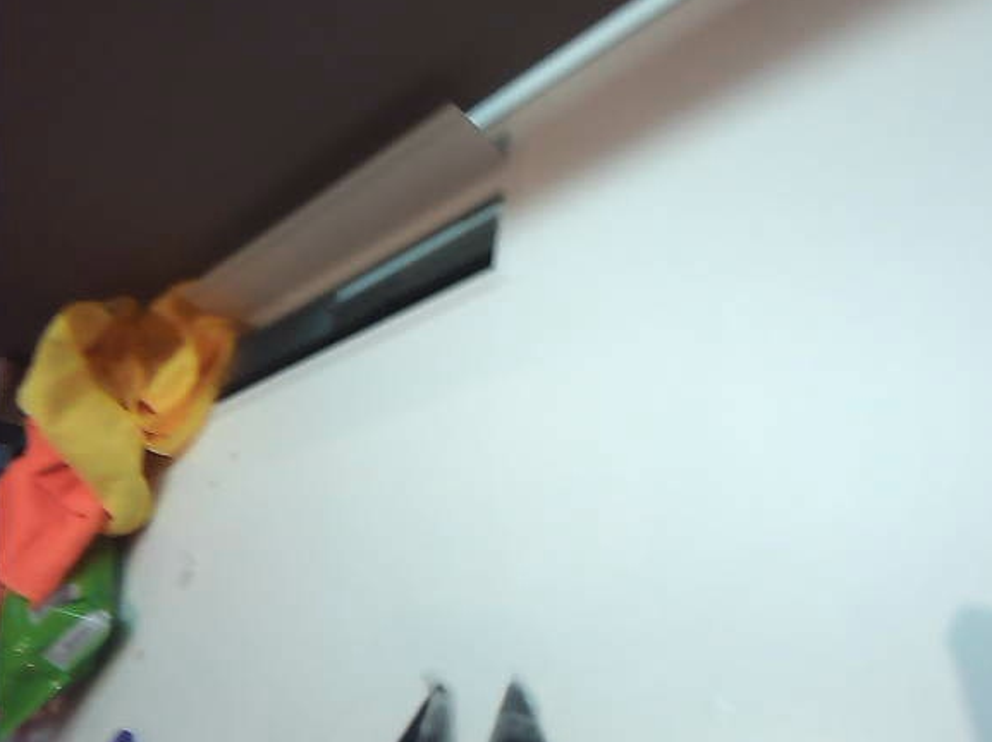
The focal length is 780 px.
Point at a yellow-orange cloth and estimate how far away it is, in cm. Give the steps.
Pixel: (124, 377)
Edge pixels: (72, 466), (175, 288)
Apparent size = sqrt((175 - 72)^2 + (466 - 288)^2) = 206 px
True size ≈ 18.0 cm
Depth = focal length * true size / apparent size = 780 * 18.0 / 206 = 68.2 cm
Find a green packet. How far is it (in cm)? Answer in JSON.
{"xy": [52, 643], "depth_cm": 60.5}
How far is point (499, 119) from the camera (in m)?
0.56
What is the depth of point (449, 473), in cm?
43.8
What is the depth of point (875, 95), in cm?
34.3
